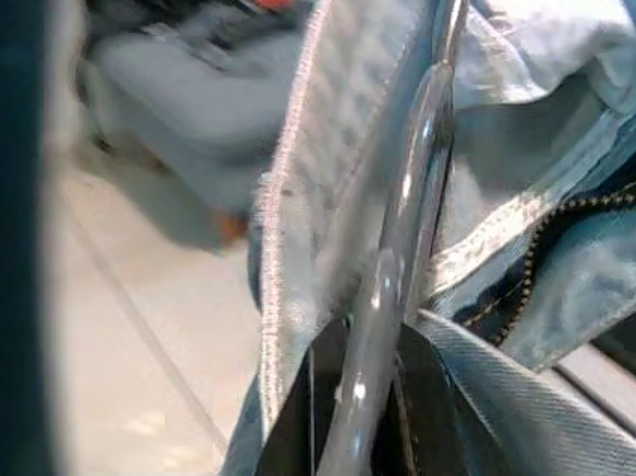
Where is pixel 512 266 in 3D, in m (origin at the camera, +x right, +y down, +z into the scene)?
(0.041, 0.006, 0.129)

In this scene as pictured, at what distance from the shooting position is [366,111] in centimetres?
11.6

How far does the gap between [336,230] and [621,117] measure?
0.071 meters

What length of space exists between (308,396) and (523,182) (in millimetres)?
78

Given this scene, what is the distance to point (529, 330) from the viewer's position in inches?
5.10

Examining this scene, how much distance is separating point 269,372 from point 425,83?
0.191ft

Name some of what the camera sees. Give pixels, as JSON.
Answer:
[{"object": "silver wire hanger", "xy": [413, 194]}]

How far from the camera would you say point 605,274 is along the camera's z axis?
12.9 centimetres

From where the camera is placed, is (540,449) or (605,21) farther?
(605,21)

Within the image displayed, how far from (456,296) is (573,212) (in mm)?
34

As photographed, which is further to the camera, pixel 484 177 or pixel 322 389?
pixel 484 177

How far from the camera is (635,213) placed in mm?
130

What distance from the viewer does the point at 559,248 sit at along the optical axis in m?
0.133

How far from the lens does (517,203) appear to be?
5.20 inches

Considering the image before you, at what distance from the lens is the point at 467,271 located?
0.123 metres

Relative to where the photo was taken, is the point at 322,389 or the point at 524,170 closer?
the point at 322,389

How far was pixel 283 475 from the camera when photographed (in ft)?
0.235

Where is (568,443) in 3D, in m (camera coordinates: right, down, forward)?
(0.038, 0.031, 0.093)
